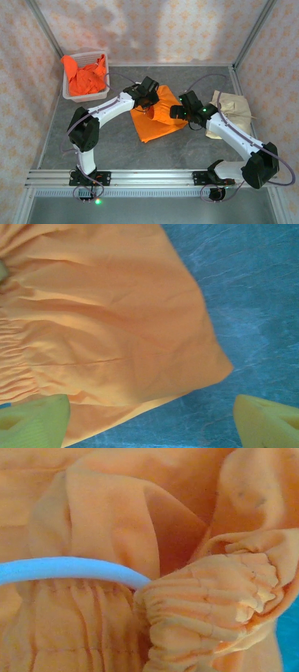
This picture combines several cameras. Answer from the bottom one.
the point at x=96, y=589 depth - 8.0 cm
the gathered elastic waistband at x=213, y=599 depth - 7.0 cm
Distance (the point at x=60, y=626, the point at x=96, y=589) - 1.4 cm
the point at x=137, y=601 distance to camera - 7.3 cm
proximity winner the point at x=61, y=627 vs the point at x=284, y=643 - the point at x=61, y=627
